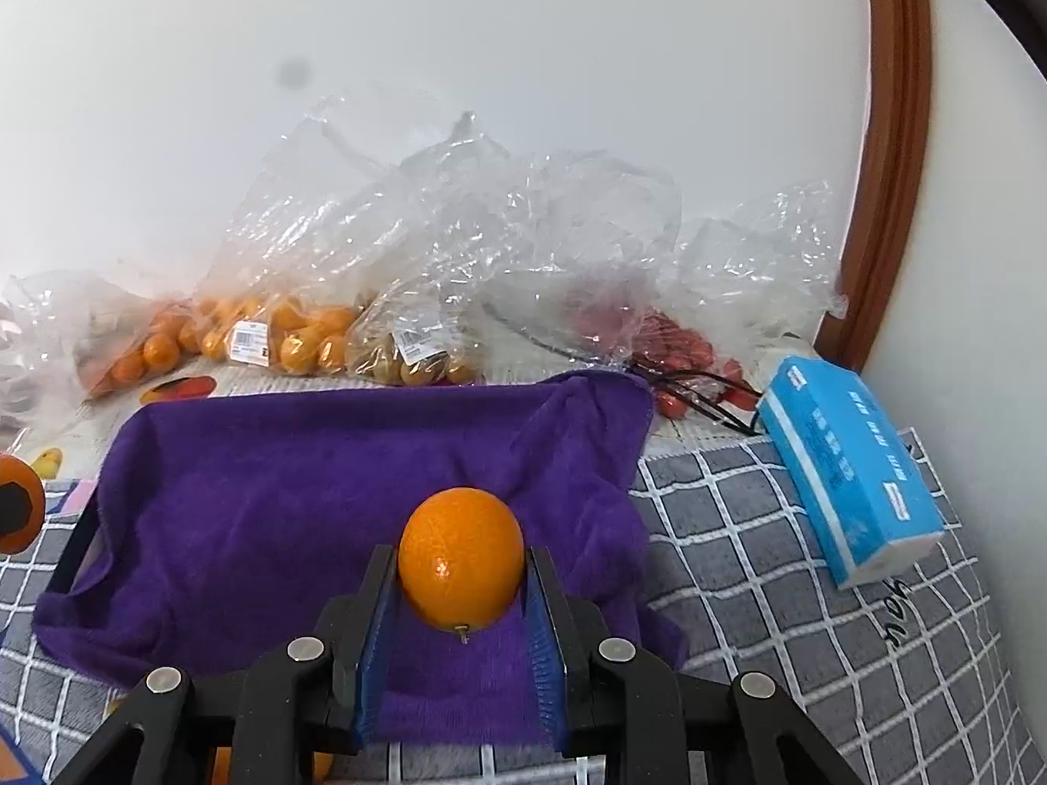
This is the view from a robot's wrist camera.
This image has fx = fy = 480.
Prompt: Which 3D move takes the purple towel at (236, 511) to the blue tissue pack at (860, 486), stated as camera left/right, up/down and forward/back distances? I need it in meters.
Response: Right: 0.375m, up: 0.019m, back: 0.082m.

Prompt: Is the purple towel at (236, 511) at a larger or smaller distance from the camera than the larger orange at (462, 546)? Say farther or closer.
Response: Farther.

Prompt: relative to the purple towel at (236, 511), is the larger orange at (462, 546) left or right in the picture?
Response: Right.

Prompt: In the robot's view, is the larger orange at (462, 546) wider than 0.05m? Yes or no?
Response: No.

